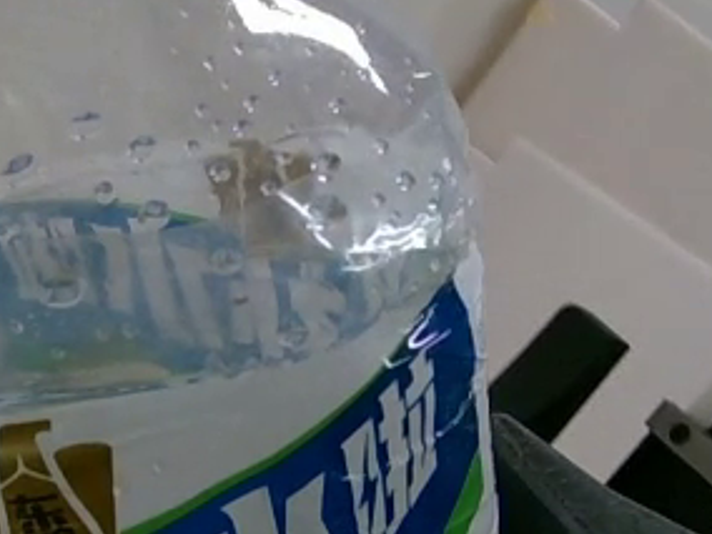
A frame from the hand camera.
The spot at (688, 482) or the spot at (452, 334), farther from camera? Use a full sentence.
Of the spot at (688, 482) and the spot at (452, 334), the more distant from the viewpoint is the spot at (688, 482).
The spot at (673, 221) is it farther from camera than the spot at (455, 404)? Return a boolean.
True
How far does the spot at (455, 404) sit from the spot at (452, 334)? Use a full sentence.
From the spot at (452, 334) to the spot at (455, 404) it is 0.7 centimetres.
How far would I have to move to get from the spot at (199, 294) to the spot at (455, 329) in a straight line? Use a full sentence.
The distance from the spot at (199, 294) to the spot at (455, 329) is 2.3 centimetres.
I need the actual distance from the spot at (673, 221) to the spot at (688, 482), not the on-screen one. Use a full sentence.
distance from the spot at (673, 221) to the spot at (688, 482) is roughly 70.3 centimetres
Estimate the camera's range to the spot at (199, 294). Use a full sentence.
The distance from the camera to the spot at (199, 294) is 7.9 centimetres.
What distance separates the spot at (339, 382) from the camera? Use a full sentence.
From the lens, the spot at (339, 382) is about 8.0 centimetres away.
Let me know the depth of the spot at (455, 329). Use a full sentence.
From the viewpoint of this photo, the spot at (455, 329) is 8.8 centimetres away.
